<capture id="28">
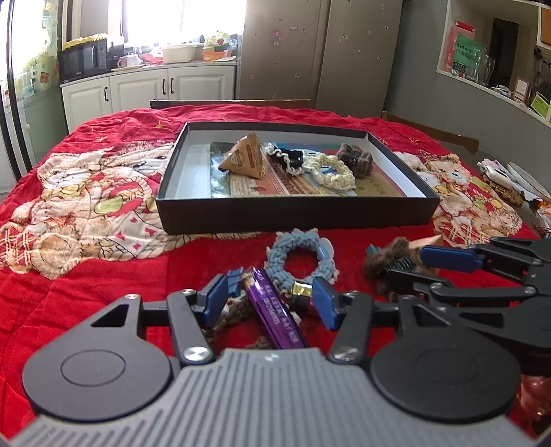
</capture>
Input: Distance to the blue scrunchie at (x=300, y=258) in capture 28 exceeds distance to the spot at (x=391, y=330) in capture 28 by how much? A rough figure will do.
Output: Close to 52 mm.
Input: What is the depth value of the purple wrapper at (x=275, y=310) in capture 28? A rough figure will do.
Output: That's 163 mm.
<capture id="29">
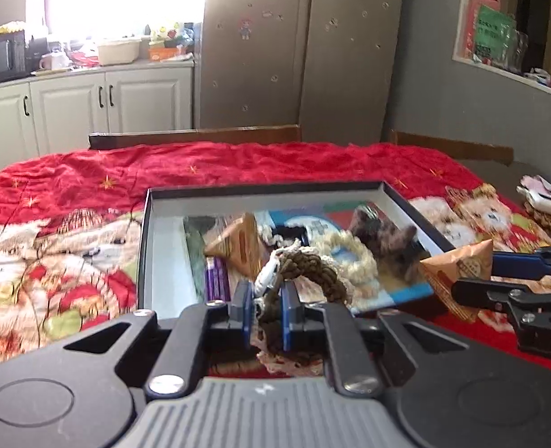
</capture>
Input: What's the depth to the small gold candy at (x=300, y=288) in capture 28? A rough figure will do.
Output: It's 185 mm away.
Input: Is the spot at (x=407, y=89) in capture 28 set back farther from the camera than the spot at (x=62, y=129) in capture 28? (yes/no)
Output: No.
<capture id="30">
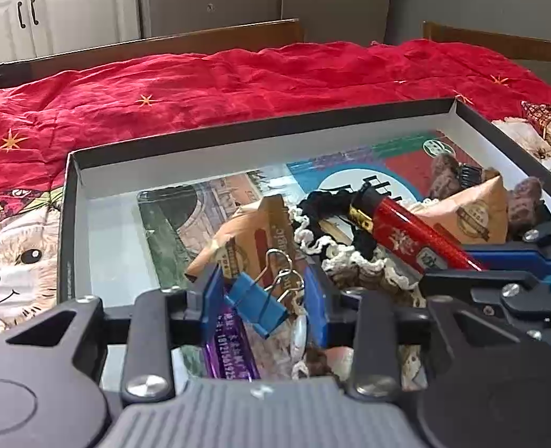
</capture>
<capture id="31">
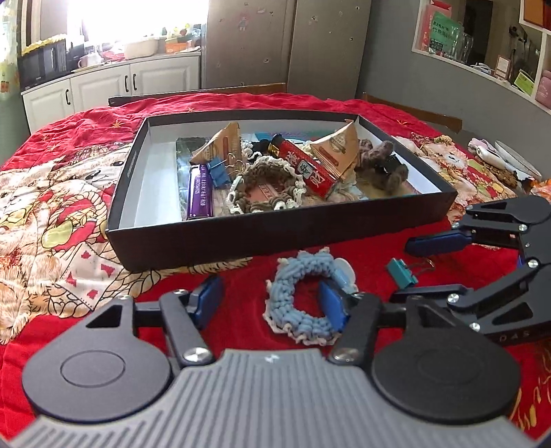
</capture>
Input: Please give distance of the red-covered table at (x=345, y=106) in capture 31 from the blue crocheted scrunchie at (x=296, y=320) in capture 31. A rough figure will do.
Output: The distance is about 521 mm.
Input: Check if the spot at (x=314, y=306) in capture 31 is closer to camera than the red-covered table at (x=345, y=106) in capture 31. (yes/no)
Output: Yes.
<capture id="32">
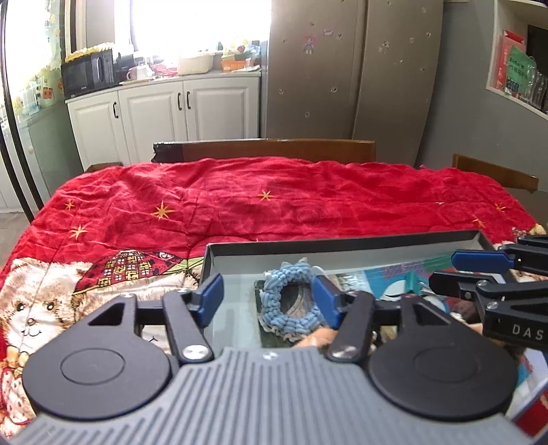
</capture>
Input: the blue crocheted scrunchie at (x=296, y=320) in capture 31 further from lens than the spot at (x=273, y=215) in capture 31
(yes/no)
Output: No.
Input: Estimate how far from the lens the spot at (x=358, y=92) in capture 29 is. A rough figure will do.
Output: About 1444 mm.
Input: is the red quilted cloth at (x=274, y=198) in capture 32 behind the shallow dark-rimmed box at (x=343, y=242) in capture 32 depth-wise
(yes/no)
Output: Yes.
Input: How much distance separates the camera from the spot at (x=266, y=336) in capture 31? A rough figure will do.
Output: Its depth is about 140 mm.
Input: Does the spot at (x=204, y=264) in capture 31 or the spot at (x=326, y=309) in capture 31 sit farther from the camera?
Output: My answer is the spot at (x=204, y=264) in capture 31.
